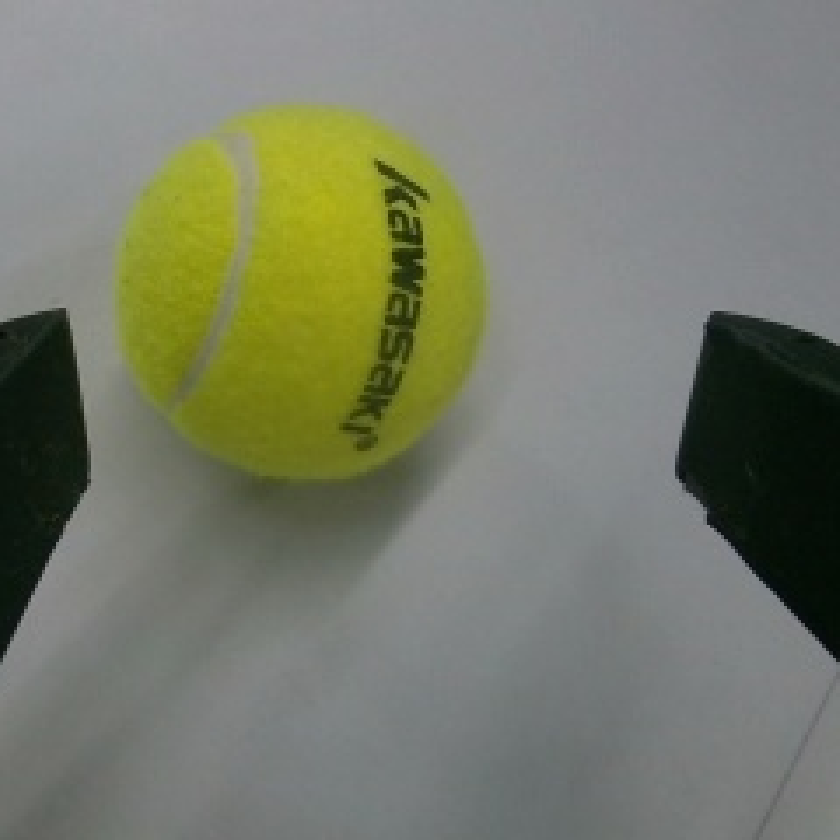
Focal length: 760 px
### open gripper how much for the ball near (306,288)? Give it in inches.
Approximately 2.3 in.

